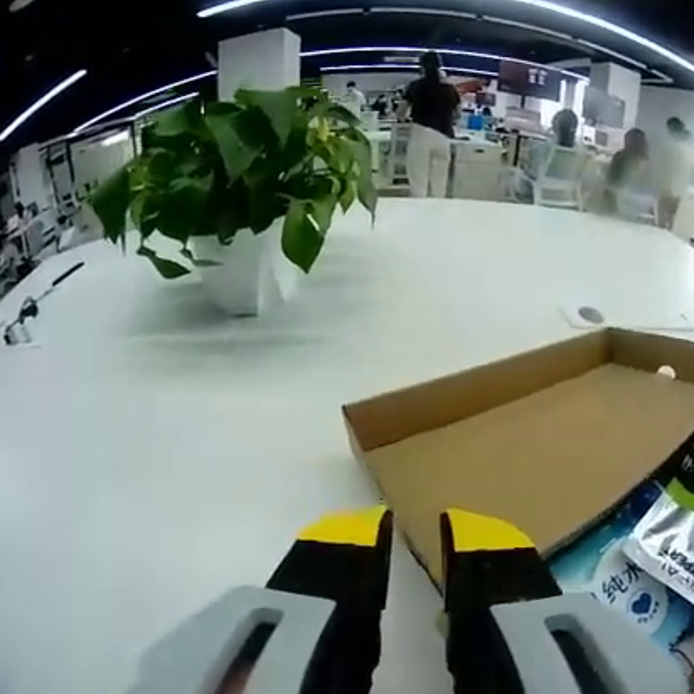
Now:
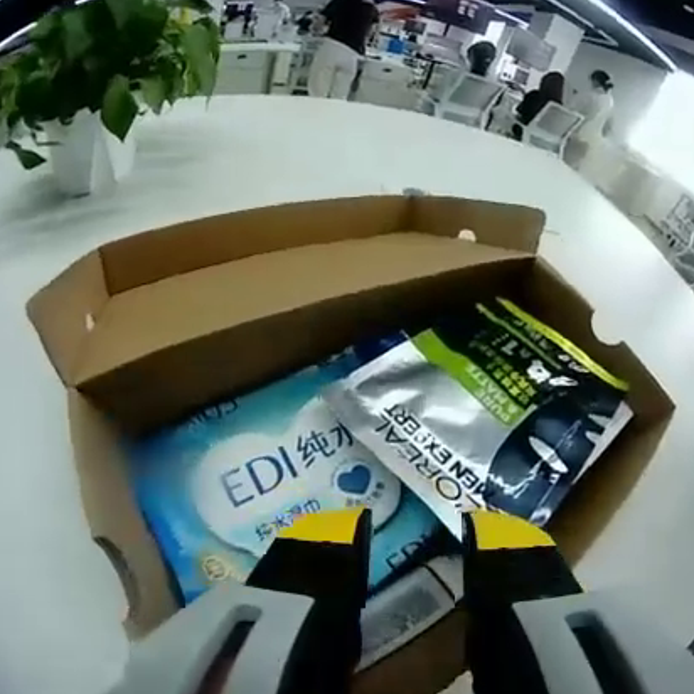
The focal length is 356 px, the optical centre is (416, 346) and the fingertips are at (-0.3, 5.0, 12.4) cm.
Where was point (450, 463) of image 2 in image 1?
out of view
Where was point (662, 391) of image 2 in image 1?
out of view
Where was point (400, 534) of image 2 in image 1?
[666, 635]
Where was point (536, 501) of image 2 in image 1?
out of view
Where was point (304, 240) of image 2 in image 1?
[532, 387]
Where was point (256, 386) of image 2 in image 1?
[565, 549]
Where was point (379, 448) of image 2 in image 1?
[667, 579]
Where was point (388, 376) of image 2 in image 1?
[659, 525]
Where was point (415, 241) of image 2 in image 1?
[627, 383]
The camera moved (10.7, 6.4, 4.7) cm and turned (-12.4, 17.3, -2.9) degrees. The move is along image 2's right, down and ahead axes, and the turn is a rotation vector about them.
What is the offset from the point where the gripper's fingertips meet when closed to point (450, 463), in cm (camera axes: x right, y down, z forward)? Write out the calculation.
In image 1: out of view, so can't triangulate
Depth ~ 15.1 cm
Right of the camera ~ 1.5 cm
Down from the camera ~ 5.2 cm
From the fingertips = (right, down, depth) - fingertips = (1.5, 5.2, 15.1) - (-0.3, 5.0, 12.4) = (1.8, 0.2, 2.7) cm
Is that point where the fingertips would close? no
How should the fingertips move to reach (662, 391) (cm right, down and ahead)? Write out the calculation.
In image 1: out of view, so can't triangulate
Depth ~ 19.4 cm
Right of the camera ~ 16.4 cm
Down from the camera ~ 3.0 cm
From the fingertips = (right, down, depth) - fingertips = (16.4, 3.0, 19.4) - (-0.3, 5.0, 12.4) = (16.7, -2.0, 7.0) cm
Is that point where the fingertips would close? no
